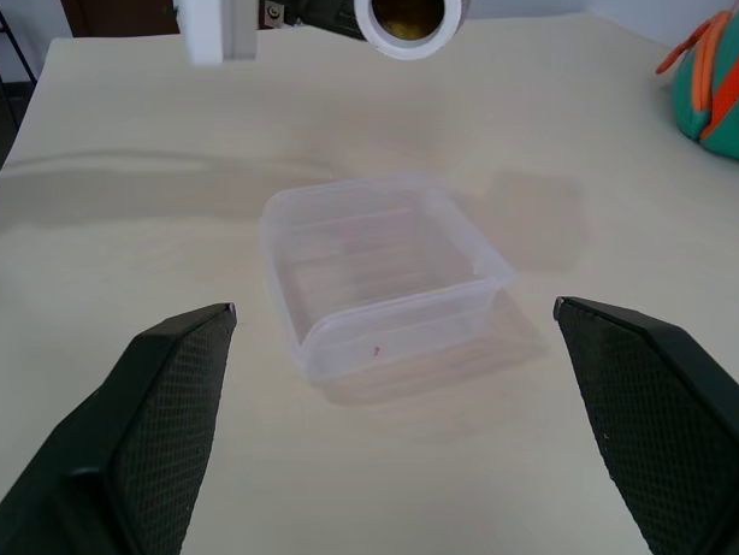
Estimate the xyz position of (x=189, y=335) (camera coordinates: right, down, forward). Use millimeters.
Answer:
(-29, 9, 77)

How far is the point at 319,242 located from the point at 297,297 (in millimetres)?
43

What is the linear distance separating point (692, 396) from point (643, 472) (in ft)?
0.057

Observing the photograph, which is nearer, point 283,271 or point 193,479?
point 193,479

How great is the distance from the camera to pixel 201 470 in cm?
8.0

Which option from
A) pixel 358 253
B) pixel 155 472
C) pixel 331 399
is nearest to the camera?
pixel 155 472

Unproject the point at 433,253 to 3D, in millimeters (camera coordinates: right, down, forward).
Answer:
(41, -16, 299)

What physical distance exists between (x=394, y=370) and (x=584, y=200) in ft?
0.737

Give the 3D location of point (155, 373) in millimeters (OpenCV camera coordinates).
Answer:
(-30, 14, 66)

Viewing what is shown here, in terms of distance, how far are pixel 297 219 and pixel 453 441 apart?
0.151 meters

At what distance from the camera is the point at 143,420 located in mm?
60

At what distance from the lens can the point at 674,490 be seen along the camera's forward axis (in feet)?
0.217

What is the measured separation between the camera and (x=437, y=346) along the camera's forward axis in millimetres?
248

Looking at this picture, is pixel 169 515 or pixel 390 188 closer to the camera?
pixel 169 515

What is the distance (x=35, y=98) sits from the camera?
43.7 centimetres

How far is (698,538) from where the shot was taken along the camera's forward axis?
0.062m

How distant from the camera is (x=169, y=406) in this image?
0.221ft

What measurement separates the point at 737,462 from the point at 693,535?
0.044ft

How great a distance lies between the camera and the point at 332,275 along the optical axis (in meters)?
0.282

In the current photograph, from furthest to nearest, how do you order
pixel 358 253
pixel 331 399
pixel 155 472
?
pixel 358 253
pixel 331 399
pixel 155 472

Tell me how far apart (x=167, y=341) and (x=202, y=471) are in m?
0.025

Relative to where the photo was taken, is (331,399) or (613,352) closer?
(613,352)

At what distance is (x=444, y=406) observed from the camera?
224mm
